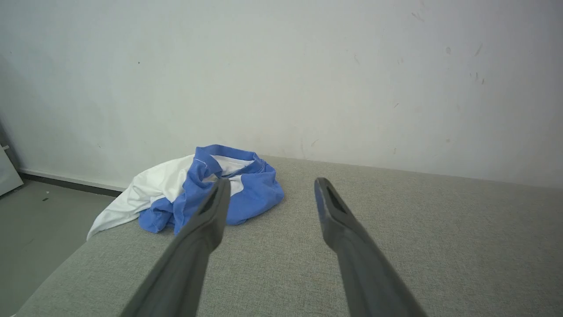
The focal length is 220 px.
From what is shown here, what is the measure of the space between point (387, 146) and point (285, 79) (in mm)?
335

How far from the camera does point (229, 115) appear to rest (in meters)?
0.664

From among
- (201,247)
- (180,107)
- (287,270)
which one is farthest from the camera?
(180,107)

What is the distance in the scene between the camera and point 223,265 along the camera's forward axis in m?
0.265

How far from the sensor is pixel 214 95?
25.39 inches

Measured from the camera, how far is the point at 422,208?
0.343 m

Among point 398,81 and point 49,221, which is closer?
point 398,81

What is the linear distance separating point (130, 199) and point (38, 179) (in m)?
1.238

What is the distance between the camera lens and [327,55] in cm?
53.0

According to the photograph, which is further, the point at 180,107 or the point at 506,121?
the point at 180,107

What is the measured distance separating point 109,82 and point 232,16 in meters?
0.486

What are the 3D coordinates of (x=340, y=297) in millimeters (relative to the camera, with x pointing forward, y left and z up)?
(228, -65, -156)

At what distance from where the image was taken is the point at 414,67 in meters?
0.498

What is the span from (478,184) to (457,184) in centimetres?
4.3

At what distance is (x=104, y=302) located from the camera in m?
0.234

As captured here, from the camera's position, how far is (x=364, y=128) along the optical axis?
23.27 inches

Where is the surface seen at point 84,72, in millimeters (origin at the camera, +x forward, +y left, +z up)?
(703, 659, 268)

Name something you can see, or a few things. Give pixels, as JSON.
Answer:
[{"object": "garment", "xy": [206, 185]}]
